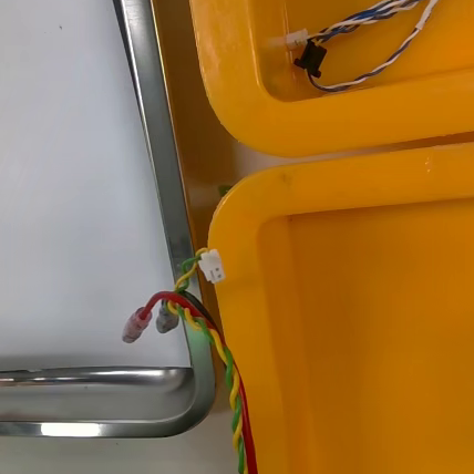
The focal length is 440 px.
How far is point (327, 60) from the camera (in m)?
0.17
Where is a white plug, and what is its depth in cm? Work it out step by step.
Location: (210, 266)
Endpoints: (206, 249), (215, 284)
Apparent span = sqrt((215 - 206)^2 + (284 - 249)^2) = 36 px
Physical span ≈ 1.1 cm
Depth = focal length * physical span / apparent span = 440 * 1.1 / 36 = 13.4 cm
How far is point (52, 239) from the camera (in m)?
0.22
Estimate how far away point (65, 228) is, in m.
0.22
